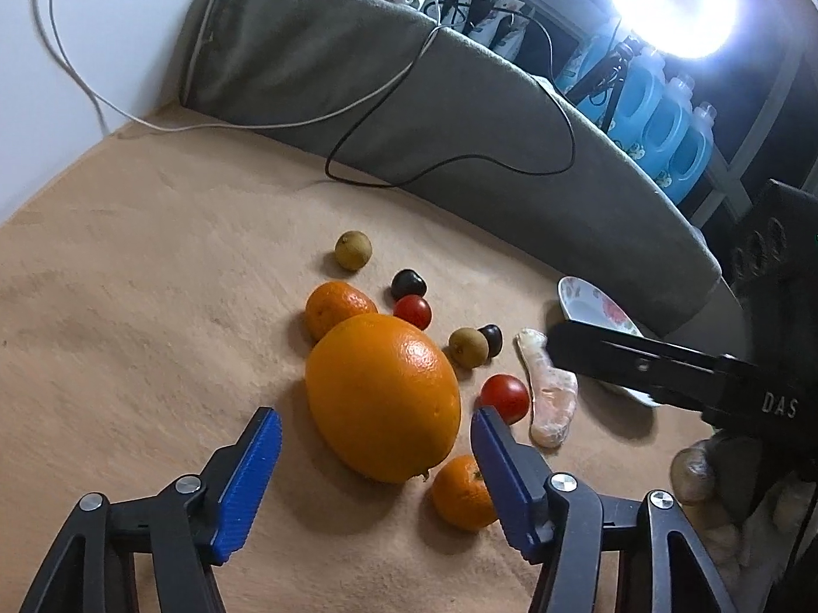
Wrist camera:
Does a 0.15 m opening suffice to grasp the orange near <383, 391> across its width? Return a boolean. True
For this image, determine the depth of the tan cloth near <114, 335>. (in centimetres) 13.8 cm
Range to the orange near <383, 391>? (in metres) 0.129 m
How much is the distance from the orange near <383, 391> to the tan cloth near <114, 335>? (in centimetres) 12.9 cm
